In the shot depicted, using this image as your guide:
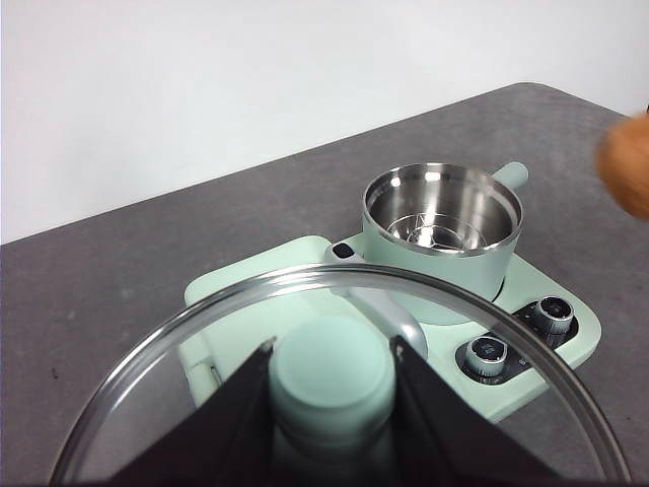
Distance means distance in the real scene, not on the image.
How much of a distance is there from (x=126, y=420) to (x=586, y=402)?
395mm

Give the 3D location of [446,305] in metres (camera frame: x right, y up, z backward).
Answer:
(0.045, -0.024, -0.182)

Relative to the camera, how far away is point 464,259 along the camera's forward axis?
40.9 cm

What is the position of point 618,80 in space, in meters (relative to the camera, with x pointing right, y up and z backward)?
(0.811, 0.464, -1.311)

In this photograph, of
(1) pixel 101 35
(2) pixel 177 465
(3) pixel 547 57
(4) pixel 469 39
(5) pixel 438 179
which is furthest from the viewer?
(3) pixel 547 57

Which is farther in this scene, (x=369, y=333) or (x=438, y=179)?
(x=438, y=179)

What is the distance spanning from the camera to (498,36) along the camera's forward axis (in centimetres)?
96.0

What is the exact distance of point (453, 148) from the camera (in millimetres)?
840

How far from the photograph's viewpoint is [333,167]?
80.2cm

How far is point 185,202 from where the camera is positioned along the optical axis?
2.402 ft

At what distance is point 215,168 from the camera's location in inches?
30.58

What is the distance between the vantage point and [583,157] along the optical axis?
80.1 cm

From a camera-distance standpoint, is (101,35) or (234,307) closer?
(234,307)

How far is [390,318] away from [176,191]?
1.691 feet

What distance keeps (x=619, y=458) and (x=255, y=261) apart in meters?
0.400

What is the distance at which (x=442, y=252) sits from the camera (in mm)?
406

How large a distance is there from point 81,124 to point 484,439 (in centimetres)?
68.9
